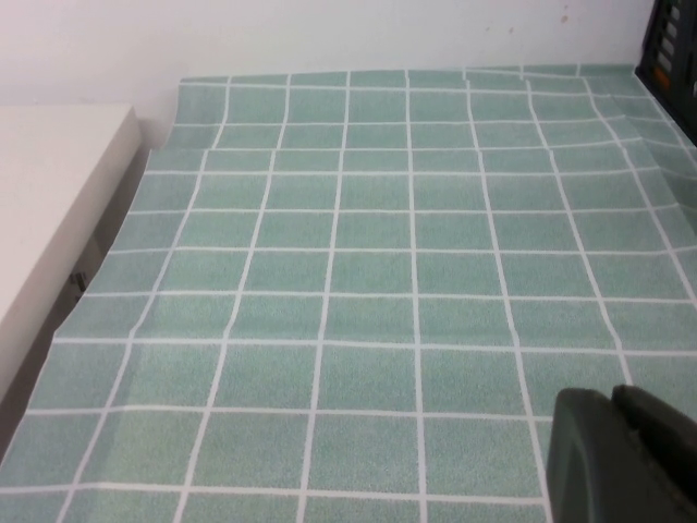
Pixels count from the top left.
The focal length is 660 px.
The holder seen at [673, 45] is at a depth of 51.7 centimeters.
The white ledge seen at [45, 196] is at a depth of 45.5 centimeters.
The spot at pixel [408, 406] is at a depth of 31.0 centimeters.
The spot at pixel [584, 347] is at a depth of 33.4 centimeters.
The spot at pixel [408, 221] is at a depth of 41.9 centimeters.
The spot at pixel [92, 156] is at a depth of 49.6 centimeters.
